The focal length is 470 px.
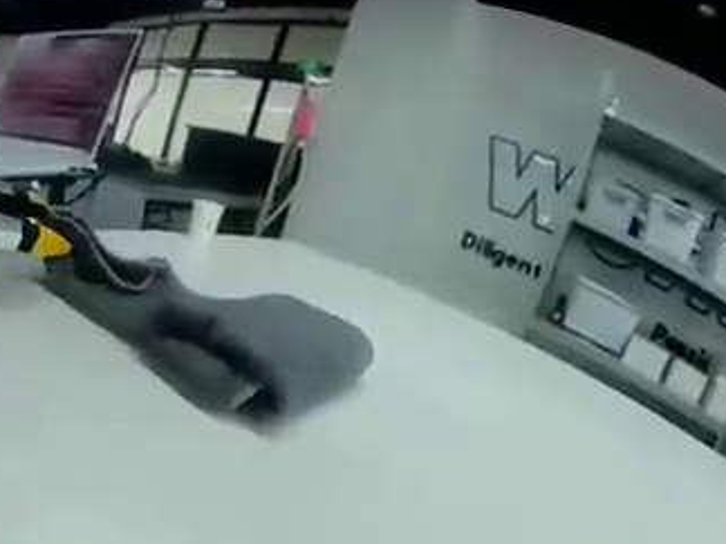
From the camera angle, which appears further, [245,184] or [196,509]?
[245,184]

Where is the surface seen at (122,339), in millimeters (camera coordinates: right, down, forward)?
(-224, 57, 400)

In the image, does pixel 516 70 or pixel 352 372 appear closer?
pixel 352 372

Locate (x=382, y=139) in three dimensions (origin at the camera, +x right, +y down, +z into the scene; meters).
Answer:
(0.141, -0.842, 2.935)

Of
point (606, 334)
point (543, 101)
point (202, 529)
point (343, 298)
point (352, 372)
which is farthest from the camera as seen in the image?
point (543, 101)

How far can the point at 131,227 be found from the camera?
7.319 feet

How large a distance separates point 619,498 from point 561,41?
9.611ft

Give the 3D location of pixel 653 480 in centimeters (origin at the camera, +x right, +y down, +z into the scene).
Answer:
(43.9, 26.4, 54.9)

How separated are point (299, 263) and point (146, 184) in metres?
1.566

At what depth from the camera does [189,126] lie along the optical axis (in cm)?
373.2

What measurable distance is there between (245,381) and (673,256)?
7.066ft

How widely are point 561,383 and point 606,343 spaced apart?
1.548m

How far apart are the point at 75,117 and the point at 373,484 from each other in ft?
2.359

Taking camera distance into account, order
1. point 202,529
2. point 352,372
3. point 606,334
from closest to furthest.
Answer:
1. point 202,529
2. point 352,372
3. point 606,334

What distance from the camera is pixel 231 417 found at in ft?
1.108

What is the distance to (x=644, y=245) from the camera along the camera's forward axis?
1909mm

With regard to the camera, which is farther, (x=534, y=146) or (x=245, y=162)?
(x=245, y=162)

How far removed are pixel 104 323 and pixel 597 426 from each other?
28.60 inches

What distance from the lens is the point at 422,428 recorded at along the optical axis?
1.451ft

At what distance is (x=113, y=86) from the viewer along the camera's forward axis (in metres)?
0.646

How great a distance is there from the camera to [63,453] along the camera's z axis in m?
0.223

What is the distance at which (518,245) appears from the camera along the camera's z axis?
2.725m

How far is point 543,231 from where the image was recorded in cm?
266.6
